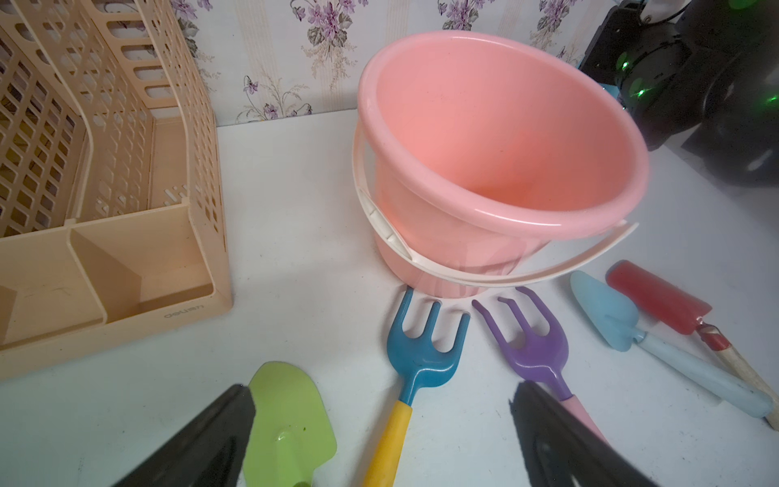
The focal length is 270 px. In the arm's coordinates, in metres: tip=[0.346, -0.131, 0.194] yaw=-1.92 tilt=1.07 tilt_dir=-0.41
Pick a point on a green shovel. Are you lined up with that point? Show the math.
Green shovel: at (290, 425)
Going straight down, the gripper lands at: (361, 421)
Error right in the picture ≈ -0.060 m
Error up in the picture ≈ -0.004 m
Picture right, in the arm's axes = (cos(yaw), sin(yaw)) = (cos(-1.92), sin(-1.92)) = (-0.342, -0.940)
Picture up, in the arm's axes = (-sin(yaw), cos(yaw)) = (0.940, -0.342)
Move = error right · picture right + error up · picture up = -0.060 · (-0.342, -0.940) + (-0.004) · (0.940, -0.342) = (0.017, 0.058) m
Goal = tip + move = (0.346, -0.131) + (0.017, 0.058) = (0.363, -0.073) m
Length of the move = √(0.017² + 0.058²) = 0.060 m
Lined up (within 0.02 m)? 0.060 ≥ 0.02, so no
